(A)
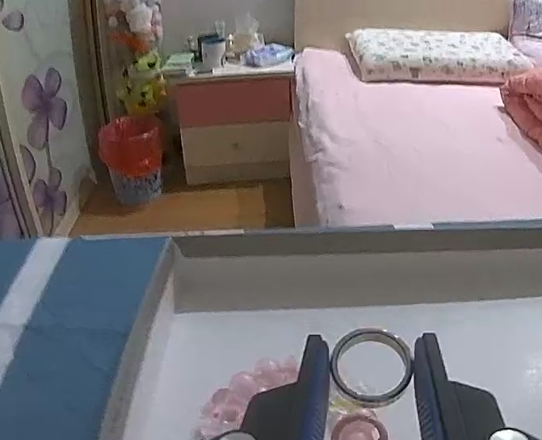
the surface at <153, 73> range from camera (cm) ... 189
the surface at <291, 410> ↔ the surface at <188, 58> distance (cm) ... 193
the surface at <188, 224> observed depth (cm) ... 175
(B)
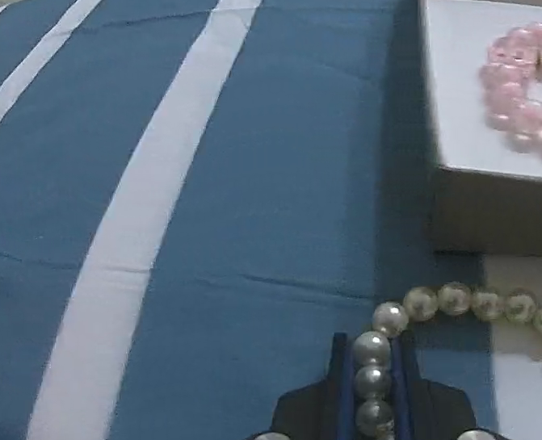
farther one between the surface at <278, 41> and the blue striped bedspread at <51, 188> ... surface at <278, 41>
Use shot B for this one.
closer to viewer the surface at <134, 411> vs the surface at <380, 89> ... surface at <134, 411>
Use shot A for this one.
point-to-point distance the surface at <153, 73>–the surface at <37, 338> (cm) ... 179
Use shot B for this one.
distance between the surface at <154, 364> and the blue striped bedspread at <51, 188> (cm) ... 10
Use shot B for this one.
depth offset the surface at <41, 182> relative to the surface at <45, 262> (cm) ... 3
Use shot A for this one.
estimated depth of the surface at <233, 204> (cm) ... 185
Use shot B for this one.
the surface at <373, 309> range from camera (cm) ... 13
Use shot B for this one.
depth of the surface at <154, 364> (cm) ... 14
